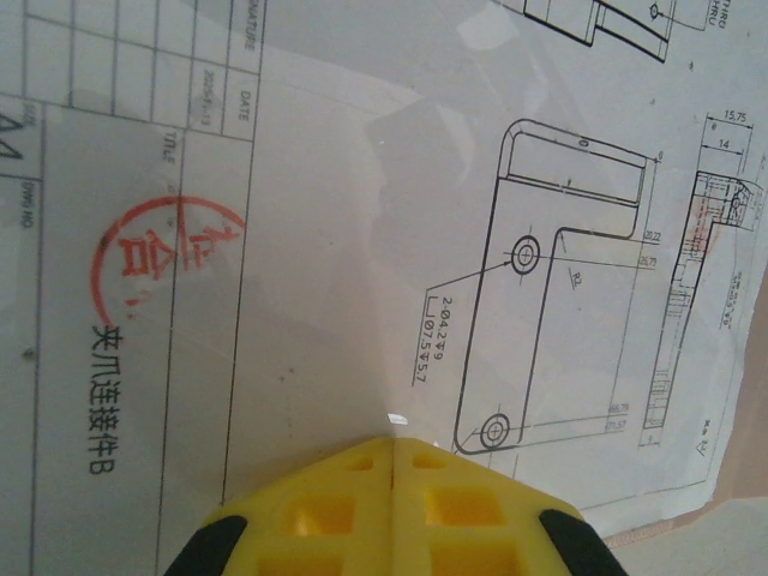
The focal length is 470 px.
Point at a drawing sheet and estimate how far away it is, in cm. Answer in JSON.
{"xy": [305, 228], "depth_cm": 7.8}
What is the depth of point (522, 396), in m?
0.110
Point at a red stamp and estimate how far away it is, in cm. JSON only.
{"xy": [166, 237], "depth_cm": 6.9}
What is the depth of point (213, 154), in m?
0.069
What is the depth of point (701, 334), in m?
0.142
